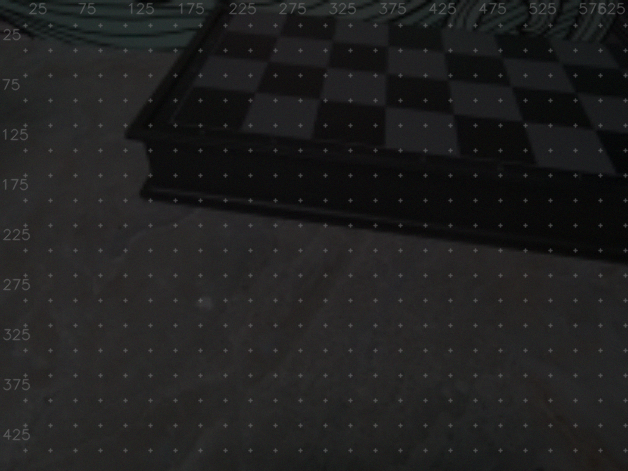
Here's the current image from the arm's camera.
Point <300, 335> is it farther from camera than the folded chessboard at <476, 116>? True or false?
false
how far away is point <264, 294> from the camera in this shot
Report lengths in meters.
0.231
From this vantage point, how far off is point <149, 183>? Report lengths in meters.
0.273
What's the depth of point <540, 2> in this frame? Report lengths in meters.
0.425
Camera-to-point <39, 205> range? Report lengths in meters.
0.259
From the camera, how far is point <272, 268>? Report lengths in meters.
0.243
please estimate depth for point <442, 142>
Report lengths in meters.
0.265
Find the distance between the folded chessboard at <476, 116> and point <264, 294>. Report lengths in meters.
0.159
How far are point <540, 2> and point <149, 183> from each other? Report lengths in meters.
0.365
